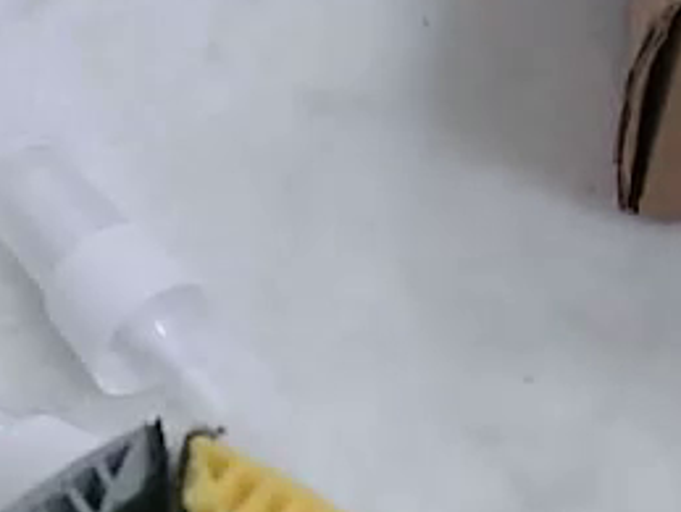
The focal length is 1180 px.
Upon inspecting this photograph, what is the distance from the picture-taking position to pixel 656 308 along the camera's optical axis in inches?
7.62

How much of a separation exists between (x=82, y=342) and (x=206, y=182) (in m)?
0.040

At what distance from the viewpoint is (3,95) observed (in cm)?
22.8

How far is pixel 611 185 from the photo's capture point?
206 mm

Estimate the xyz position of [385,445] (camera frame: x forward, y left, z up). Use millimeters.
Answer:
(185, -7, -29)

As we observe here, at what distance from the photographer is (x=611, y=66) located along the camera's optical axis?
218mm

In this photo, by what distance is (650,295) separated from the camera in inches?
7.66

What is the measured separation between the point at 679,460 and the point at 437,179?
0.062 meters

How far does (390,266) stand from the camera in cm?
20.2

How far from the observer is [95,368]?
190 mm

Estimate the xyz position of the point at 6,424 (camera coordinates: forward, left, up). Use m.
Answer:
(0.189, 0.054, -0.027)

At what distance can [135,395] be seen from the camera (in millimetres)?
193

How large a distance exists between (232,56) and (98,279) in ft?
0.196

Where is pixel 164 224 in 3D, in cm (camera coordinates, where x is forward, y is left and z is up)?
(21.0, 3.1, 0.6)

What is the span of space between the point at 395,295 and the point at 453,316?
0.40 inches

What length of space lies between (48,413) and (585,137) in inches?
4.08

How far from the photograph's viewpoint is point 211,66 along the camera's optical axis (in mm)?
227
